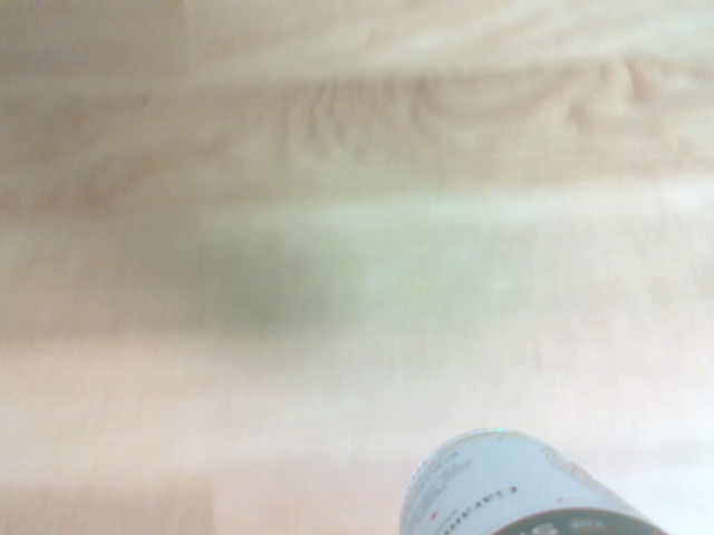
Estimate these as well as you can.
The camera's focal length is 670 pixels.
What is the depth value of point (403, 327)?
a: 39.9 cm
b: 26.8 cm
b: 26.8 cm
Depth estimate for point (614, 244), please.
a: 27.0 cm
b: 14.6 cm
a: 27.0 cm
Range to point (693, 434)?
a: 36.8 cm
b: 26.2 cm
b: 26.2 cm
is point (695, 80) further away than 45 cm from cam
a: No
b: Yes
a: No
What distance separates point (693, 434) from point (262, 237)?
a: 18.4 cm
b: 42.9 cm
c: 65.5 cm
d: 28.1 cm
a: 18.4 cm
